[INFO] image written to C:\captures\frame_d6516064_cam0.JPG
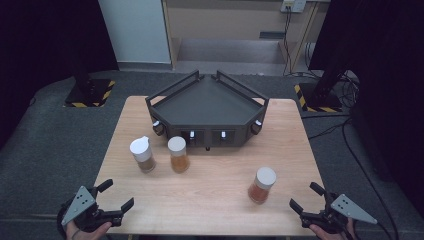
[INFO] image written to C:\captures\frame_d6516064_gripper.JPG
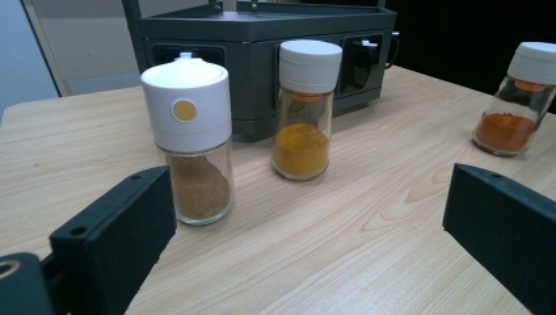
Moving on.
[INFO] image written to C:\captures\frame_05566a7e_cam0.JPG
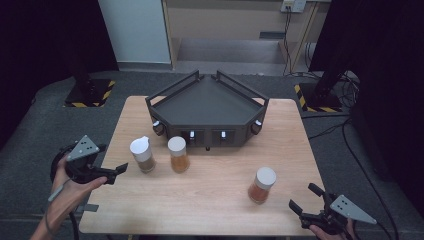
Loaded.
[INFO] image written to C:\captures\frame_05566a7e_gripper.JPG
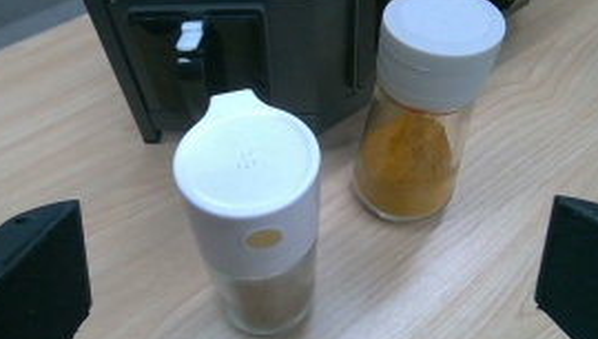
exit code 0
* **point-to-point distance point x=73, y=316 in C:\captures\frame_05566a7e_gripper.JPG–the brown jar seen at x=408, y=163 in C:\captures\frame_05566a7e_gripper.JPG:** 0.284 m
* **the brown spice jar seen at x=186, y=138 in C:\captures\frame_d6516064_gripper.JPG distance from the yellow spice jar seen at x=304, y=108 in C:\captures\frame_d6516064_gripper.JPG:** 0.131 m
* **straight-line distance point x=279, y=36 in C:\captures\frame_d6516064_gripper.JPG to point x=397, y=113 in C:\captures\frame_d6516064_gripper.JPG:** 0.318 m
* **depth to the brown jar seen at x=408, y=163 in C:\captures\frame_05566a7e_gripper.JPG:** 0.342 m
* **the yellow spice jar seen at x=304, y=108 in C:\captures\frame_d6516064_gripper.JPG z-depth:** 0.306 m
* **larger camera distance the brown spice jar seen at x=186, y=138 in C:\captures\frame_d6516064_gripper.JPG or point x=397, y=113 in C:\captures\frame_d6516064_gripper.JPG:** Point x=397, y=113 in C:\captures\frame_d6516064_gripper.JPG
